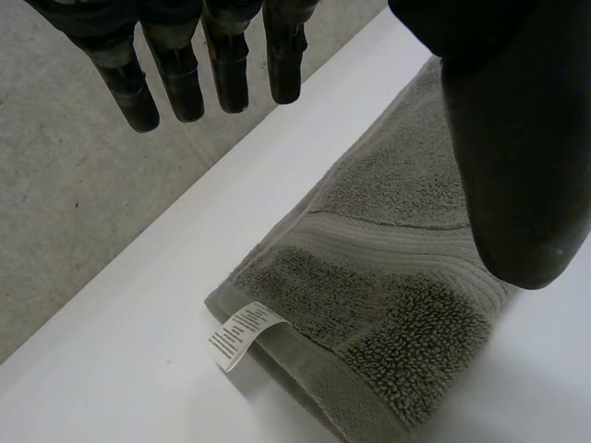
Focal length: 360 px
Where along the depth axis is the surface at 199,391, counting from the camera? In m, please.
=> 0.233 m.
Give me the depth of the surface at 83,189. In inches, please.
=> 22.1 in.
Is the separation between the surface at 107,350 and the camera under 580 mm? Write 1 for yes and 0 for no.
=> 1
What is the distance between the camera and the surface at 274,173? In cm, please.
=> 45.4 cm.
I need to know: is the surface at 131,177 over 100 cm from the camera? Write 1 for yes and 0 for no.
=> 0
